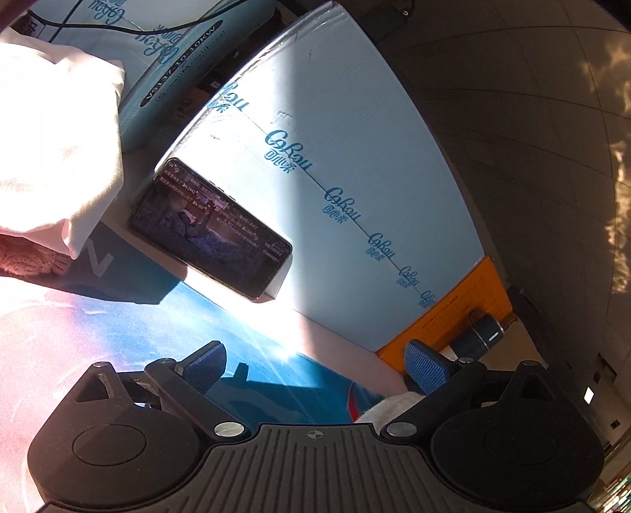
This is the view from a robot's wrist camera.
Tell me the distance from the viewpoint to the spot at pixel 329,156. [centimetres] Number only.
27.2

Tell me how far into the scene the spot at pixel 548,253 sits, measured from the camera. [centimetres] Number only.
313.6

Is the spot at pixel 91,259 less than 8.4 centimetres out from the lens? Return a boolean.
False

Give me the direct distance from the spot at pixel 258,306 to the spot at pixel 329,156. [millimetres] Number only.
174

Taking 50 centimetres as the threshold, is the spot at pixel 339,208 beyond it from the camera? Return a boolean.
False

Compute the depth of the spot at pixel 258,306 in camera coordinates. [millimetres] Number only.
316

